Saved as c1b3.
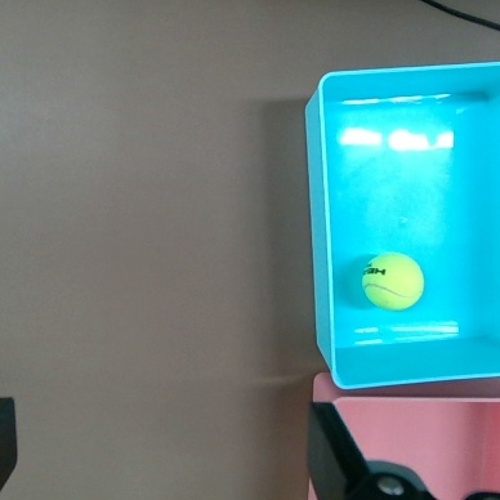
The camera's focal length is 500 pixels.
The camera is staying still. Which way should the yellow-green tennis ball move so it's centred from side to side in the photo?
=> left
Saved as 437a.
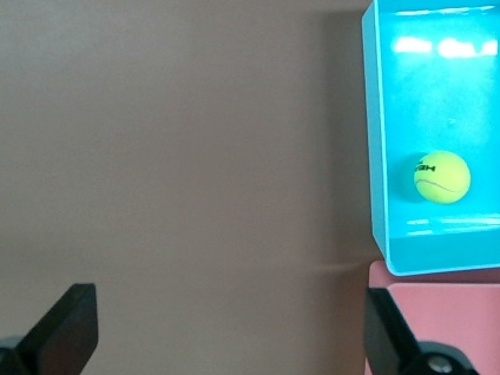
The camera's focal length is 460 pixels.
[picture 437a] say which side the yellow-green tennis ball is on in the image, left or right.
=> right
